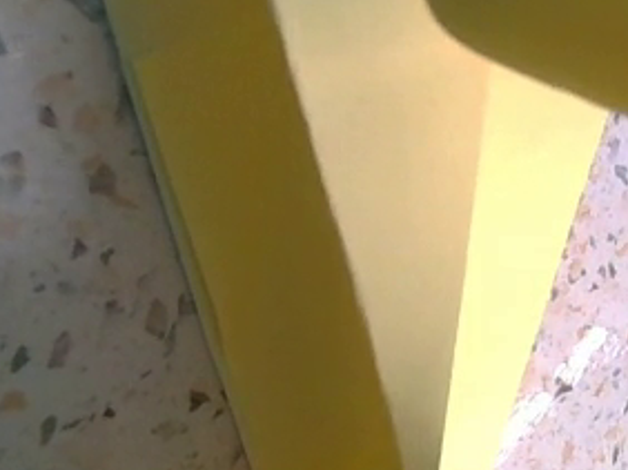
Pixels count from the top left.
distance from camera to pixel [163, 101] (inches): 2.9
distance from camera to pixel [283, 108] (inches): 2.7
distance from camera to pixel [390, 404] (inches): 3.4
